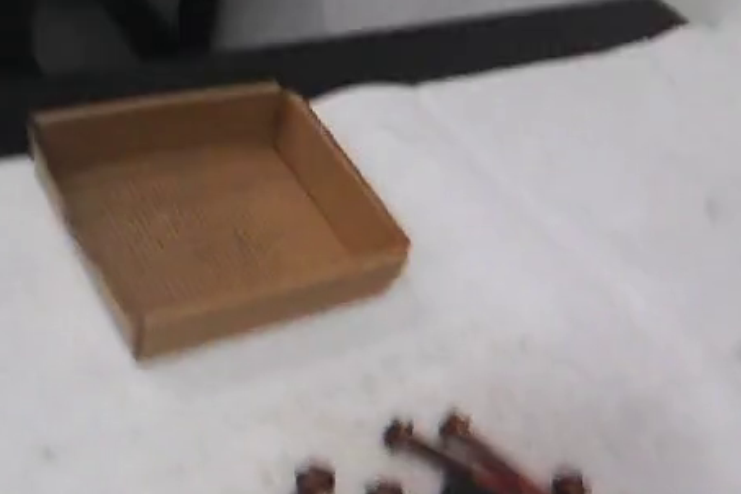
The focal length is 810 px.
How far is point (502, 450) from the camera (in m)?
0.431
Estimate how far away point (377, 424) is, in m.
0.422
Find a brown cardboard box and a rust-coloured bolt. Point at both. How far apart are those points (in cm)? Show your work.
Brown cardboard box: at (221, 218), depth: about 49.5 cm
Rust-coloured bolt: at (314, 481), depth: about 38.0 cm
Difference across the image: about 15.5 cm
Depth difference = 49.5 - 38.0 = 11.5 cm
Total distance = sqrt(difference across the image^2 + depth difference^2) = sqrt(15.5^2 + 11.5^2) = 19.3 cm
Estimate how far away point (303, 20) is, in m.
1.176
